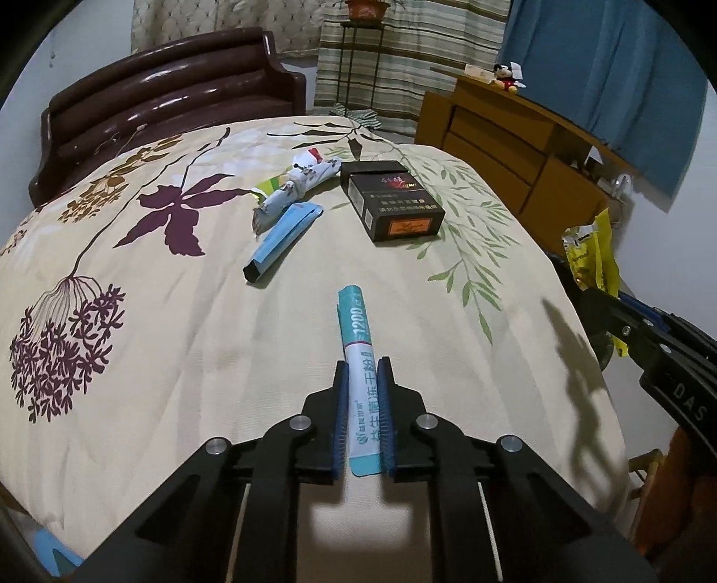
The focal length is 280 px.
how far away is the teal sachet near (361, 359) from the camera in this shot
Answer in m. About 0.119 m.
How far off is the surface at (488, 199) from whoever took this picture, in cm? It's about 24.9 cm away.
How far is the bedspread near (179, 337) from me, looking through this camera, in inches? The bedspread near (179, 337) sits about 4.9 in away.
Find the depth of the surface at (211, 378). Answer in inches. Its depth is about 4.5 in.
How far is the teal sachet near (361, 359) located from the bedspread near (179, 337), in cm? About 10.0 cm, straight-line.
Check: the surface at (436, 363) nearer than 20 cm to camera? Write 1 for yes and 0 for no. 1
